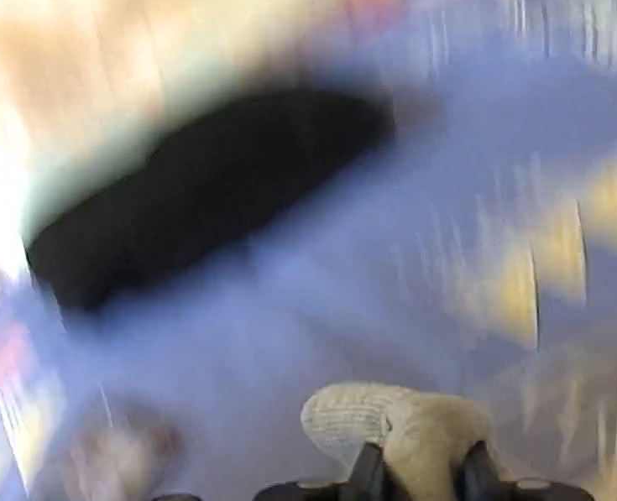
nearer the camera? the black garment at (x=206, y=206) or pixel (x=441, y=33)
black garment at (x=206, y=206)
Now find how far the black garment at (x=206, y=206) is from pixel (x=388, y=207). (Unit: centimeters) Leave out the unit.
12.7
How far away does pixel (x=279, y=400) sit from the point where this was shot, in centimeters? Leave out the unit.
31.9
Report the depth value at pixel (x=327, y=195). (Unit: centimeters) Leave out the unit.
44.8
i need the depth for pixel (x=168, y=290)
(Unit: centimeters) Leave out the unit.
44.2
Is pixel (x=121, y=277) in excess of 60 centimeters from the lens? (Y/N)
N
